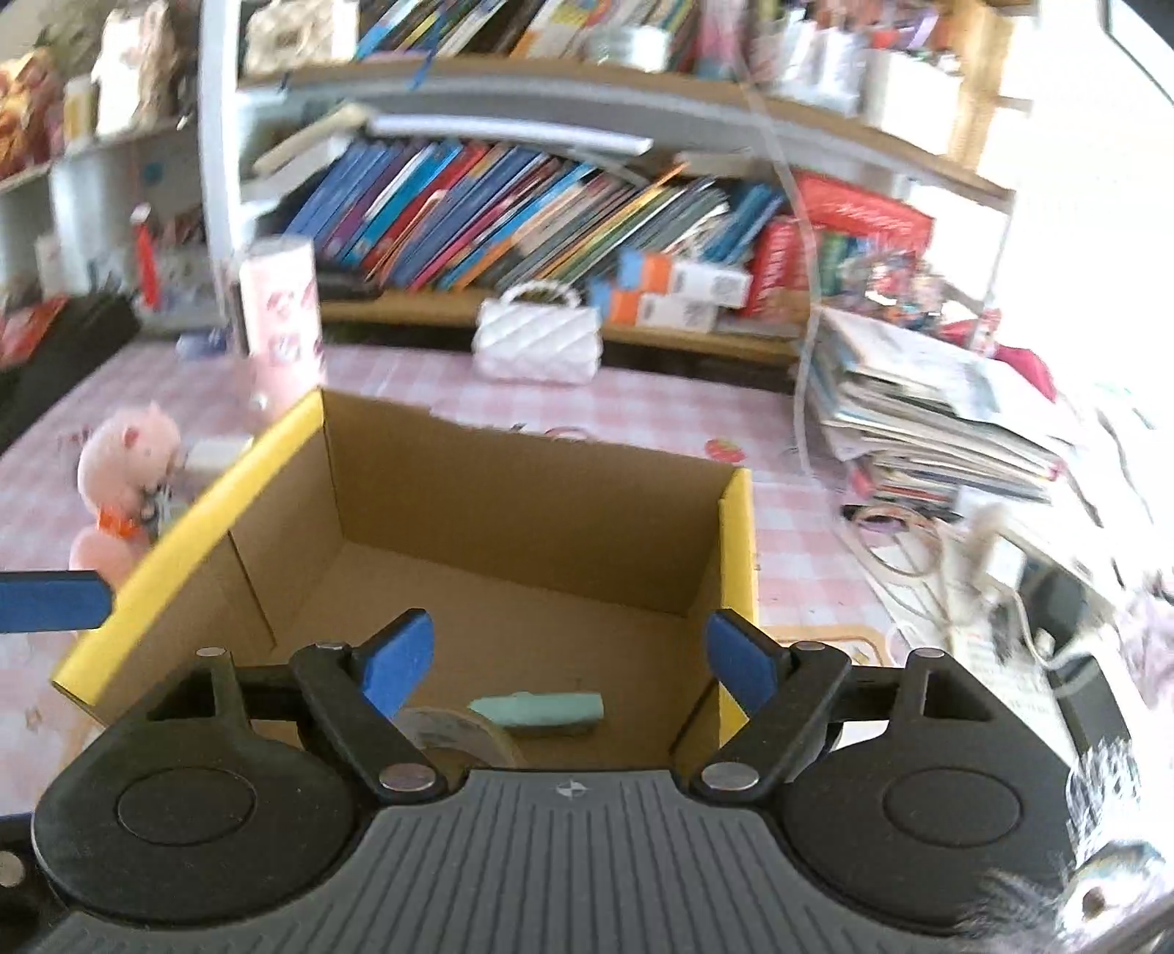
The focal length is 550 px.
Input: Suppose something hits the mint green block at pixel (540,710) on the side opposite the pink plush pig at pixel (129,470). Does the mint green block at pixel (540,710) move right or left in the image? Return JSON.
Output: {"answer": "left"}
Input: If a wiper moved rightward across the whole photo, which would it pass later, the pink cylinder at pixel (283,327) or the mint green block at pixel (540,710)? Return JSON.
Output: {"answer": "the mint green block"}
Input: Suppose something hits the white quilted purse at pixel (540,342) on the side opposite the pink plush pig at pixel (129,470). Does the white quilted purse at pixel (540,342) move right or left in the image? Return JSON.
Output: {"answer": "left"}
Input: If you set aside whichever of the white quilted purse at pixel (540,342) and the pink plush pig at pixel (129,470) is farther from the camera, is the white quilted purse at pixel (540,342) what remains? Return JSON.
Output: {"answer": "no"}
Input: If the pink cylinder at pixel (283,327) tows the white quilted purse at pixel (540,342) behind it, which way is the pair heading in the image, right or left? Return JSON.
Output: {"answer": "left"}
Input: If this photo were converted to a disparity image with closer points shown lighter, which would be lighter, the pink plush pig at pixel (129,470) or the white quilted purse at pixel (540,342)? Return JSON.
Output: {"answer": "the pink plush pig"}
